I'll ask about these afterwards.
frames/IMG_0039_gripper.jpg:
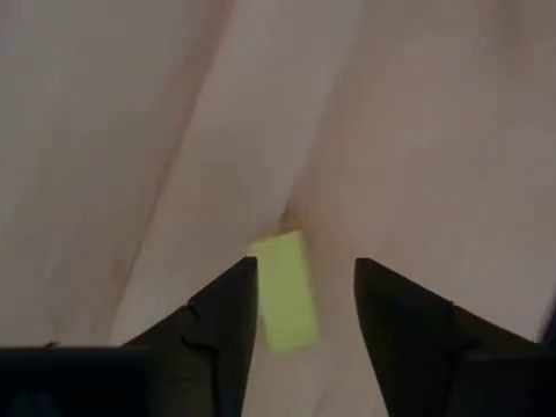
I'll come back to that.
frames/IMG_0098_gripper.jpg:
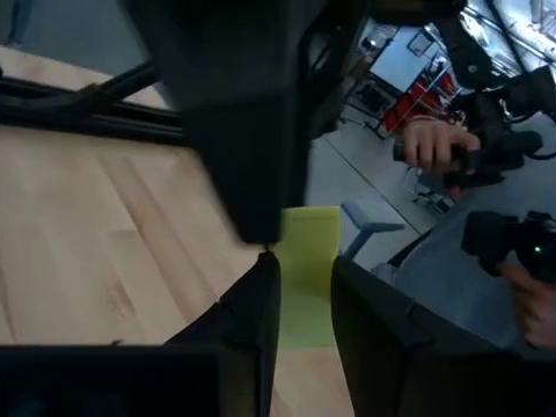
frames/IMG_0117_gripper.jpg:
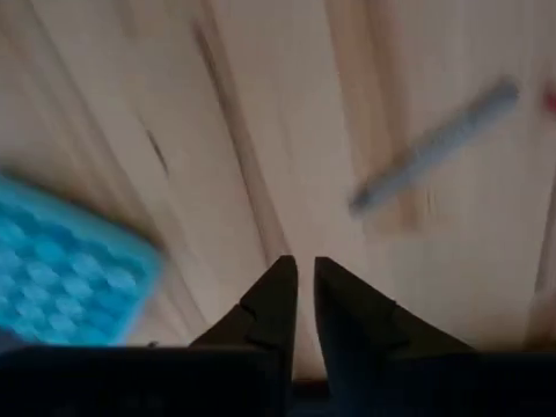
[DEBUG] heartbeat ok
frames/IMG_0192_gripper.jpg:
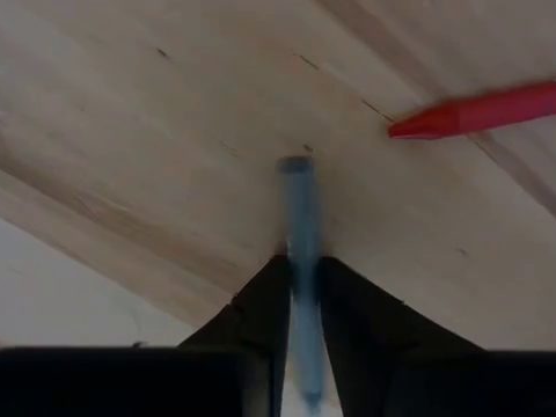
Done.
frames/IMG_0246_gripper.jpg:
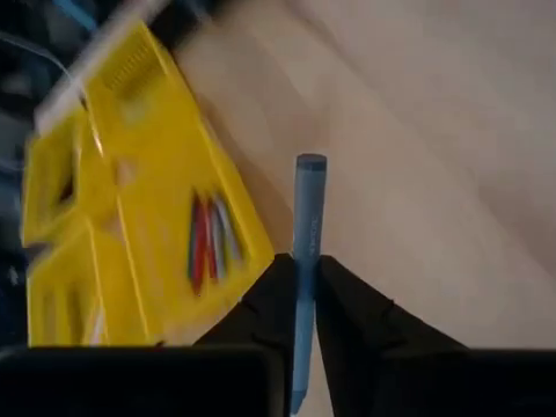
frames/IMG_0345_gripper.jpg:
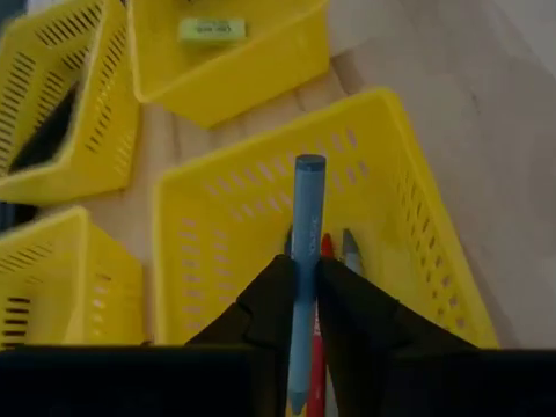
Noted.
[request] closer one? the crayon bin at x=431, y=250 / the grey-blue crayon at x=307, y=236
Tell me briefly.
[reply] The grey-blue crayon, it seems.
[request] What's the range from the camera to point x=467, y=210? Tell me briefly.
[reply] 17.4 centimetres, roughly.
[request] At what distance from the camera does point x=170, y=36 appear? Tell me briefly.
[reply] Roughly 26.0 centimetres from the viewpoint.
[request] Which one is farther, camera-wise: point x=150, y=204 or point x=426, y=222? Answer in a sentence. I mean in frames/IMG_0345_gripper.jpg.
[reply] My answer is point x=150, y=204.
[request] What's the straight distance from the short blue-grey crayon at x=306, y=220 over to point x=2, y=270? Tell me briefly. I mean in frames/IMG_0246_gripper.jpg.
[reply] Around 240.4 centimetres.
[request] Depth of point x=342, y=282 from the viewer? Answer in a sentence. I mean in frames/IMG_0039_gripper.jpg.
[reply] The depth is 16.6 centimetres.
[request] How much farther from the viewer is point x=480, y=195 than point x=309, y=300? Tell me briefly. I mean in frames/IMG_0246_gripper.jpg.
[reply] About 13.9 centimetres further away.
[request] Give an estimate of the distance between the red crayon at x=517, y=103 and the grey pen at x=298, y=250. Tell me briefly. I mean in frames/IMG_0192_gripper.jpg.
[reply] Best guess: 6.5 centimetres.
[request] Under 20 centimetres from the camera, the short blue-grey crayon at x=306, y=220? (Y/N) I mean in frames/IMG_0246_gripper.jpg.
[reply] Y
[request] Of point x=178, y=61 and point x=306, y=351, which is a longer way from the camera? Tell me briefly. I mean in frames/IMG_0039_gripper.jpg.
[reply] point x=306, y=351
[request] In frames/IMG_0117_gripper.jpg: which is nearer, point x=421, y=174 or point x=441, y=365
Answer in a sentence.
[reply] The nearer one is point x=441, y=365.
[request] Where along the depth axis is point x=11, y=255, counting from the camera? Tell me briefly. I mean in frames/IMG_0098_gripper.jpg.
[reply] 29.9 centimetres from the camera.
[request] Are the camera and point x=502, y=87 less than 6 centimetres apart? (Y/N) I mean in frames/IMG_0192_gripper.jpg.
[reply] N
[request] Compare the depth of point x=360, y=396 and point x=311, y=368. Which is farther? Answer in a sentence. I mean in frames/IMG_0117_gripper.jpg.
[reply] Point x=311, y=368 lies farther out.
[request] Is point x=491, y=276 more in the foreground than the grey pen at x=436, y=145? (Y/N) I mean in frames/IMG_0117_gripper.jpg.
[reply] N
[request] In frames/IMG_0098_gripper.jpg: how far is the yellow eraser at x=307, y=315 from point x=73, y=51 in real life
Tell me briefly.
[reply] Looks like 283.3 centimetres.
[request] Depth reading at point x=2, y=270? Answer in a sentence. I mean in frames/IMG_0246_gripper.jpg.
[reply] It's about 197.2 centimetres away.
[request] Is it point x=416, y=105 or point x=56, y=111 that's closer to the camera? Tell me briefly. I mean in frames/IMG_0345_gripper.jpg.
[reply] Should be point x=416, y=105.
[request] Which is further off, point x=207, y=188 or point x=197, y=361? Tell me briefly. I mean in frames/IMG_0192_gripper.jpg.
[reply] Farther: point x=207, y=188
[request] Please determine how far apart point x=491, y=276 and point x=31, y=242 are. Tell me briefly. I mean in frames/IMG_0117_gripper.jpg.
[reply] Somewhere around 25.3 centimetres.
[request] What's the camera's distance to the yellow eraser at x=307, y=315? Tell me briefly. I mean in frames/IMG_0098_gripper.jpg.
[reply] Roughly 11.2 centimetres.
